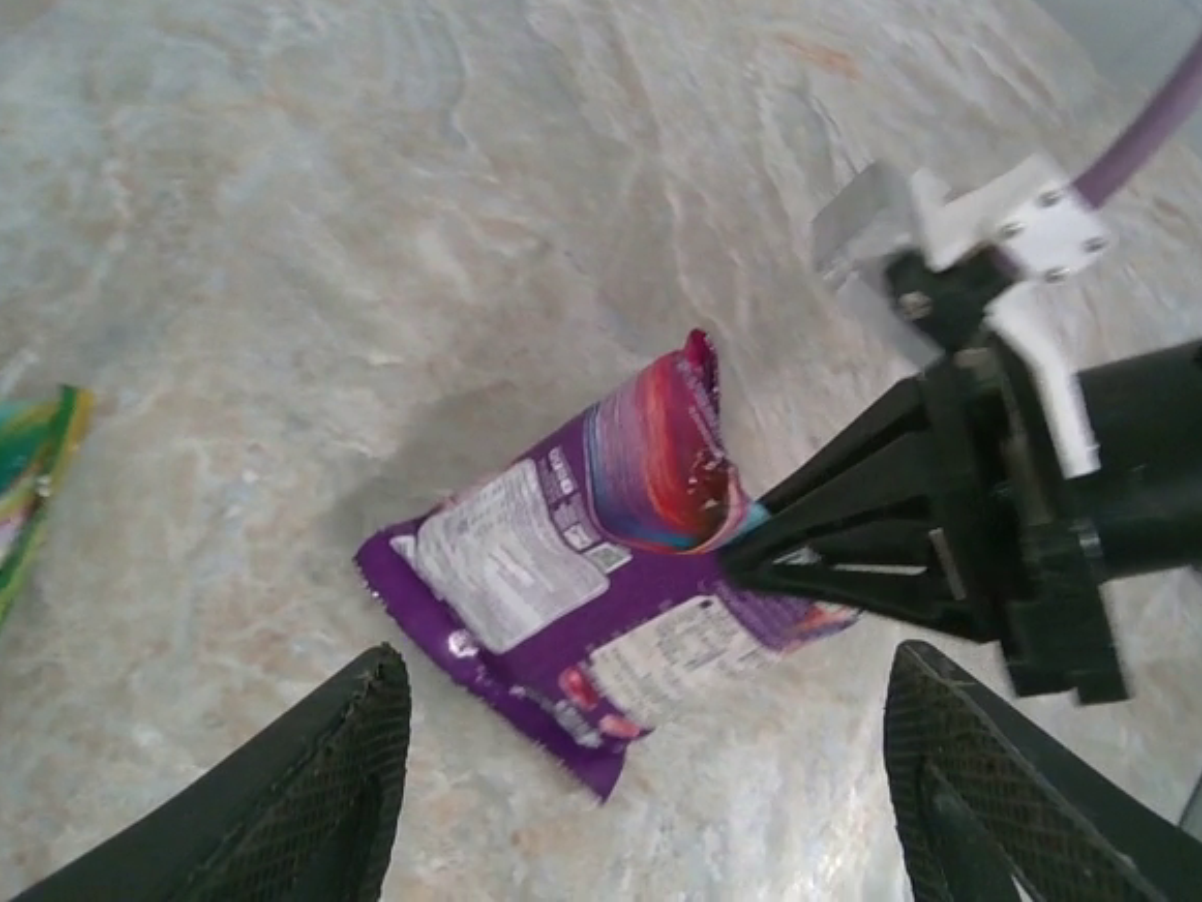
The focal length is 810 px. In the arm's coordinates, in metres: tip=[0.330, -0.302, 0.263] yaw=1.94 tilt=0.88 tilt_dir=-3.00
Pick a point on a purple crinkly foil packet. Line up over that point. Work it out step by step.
Purple crinkly foil packet: at (563, 586)
Spot straight below the gripper: (479, 714)
Error right in the picture ≈ 0.020 m
Error up in the picture ≈ 0.040 m
Picture right, in the arm's axes = (cos(yaw), sin(yaw)) = (cos(1.94), sin(1.94)) = (-0.361, 0.933)
Picture up, in the arm's axes = (-sin(yaw), cos(yaw)) = (-0.933, -0.361)
Move = error right × picture right + error up × picture up = 0.020 × (-0.361, 0.933) + 0.040 × (-0.933, -0.361) = (-0.045, 0.004) m
Target = tip + move = (0.330, -0.302) + (-0.045, 0.004) = (0.285, -0.298) m
Distance to move = √((-0.045)² + 0.004²) = 0.045 m
Already lined up (within 0.02 m)? 0.045 ≥ 0.02, so no
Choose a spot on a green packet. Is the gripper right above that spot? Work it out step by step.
Green packet: at (29, 441)
Spot straight below the gripper: (479, 714)
Error right in the picture ≈ -0.170 m
Error up in the picture ≈ 0.093 m
Picture right, in the arm's axes = (cos(yaw), sin(yaw)) = (cos(1.94), sin(1.94)) = (-0.361, 0.933)
Picture up, in the arm's axes = (-sin(yaw), cos(yaw)) = (-0.933, -0.361)
Move = error right × picture right + error up × picture up = -0.170 × (-0.361, 0.933) + 0.093 × (-0.933, -0.361) = (-0.025, -0.192) m
Target = tip + move = (0.330, -0.302) + (-0.025, -0.192) = (0.305, -0.494) m
Distance to move = √((-0.025)² + (-0.192)²) = 0.194 m
Lined up (within 0.02 m)? 0.194 ≥ 0.02, so no
